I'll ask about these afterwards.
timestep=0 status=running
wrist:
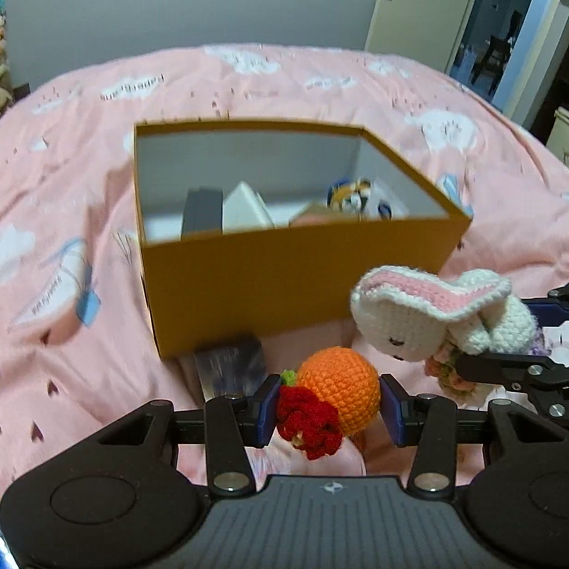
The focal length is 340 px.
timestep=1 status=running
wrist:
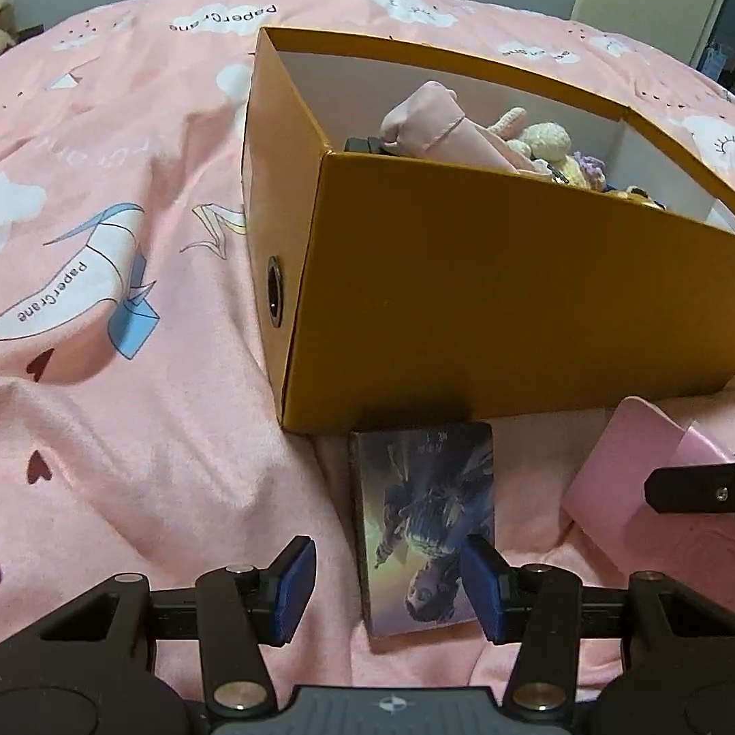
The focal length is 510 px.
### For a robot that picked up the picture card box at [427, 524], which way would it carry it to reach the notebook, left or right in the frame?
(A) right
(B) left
(A) right

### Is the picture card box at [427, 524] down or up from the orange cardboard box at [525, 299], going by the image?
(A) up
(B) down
(B) down

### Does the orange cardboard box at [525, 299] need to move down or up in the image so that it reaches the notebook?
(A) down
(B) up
(A) down

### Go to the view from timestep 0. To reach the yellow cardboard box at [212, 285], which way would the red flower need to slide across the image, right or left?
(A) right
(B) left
(B) left

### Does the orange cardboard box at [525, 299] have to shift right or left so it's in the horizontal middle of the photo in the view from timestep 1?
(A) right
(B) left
(B) left

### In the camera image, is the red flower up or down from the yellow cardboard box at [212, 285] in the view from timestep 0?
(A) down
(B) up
(A) down

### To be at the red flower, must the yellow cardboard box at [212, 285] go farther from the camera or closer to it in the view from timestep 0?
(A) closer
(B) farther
(A) closer

